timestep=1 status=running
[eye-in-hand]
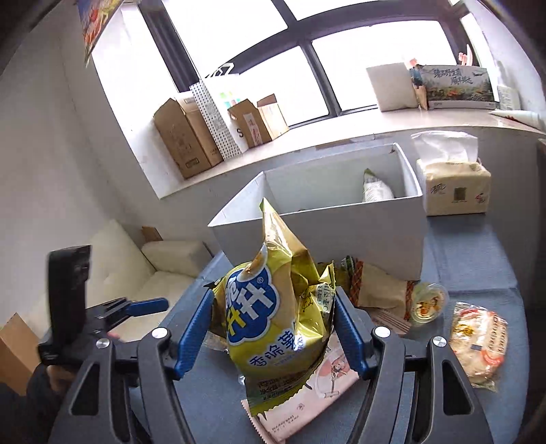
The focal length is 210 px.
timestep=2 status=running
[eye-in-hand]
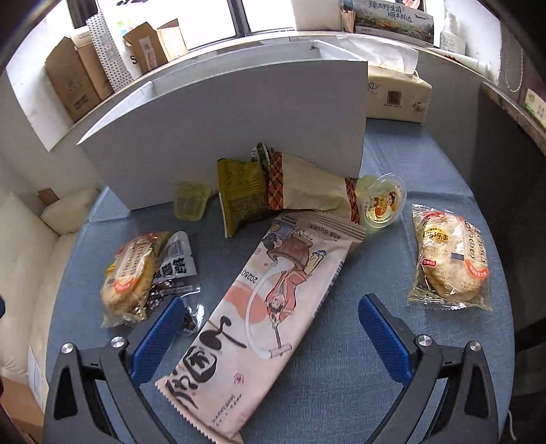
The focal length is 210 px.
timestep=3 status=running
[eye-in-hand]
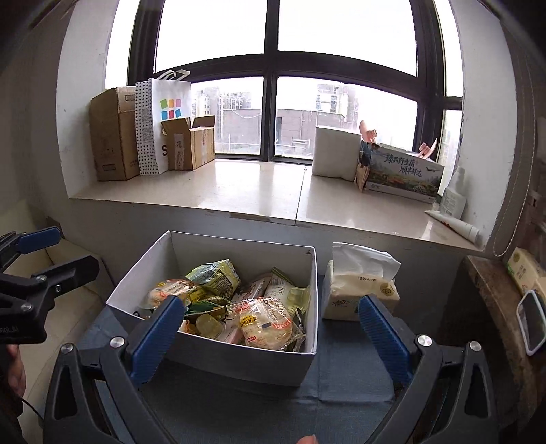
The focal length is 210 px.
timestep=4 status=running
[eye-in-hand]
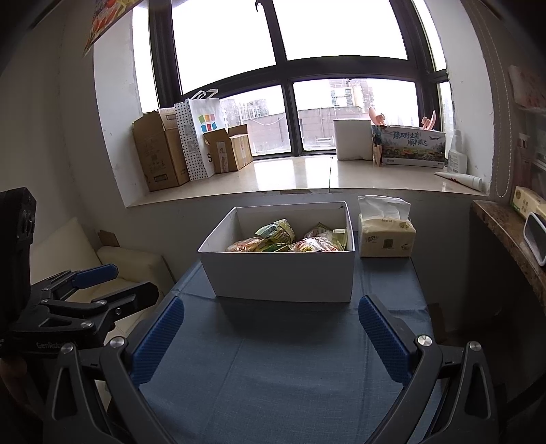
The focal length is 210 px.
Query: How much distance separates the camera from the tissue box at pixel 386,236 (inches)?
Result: 16.6 in
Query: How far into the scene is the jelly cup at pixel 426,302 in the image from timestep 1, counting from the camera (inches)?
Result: 6.4 in
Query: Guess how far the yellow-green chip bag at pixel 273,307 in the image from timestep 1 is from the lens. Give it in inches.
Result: 3.2 in
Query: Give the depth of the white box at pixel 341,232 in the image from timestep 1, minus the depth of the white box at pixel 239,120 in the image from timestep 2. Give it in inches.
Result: 2.9 in
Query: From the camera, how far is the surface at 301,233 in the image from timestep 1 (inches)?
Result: 9.6 in
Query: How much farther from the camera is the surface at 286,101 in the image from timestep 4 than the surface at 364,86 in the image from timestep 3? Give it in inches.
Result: 10.1 in
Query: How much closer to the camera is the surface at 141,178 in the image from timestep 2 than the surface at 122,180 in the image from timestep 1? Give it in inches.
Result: 30.6 in
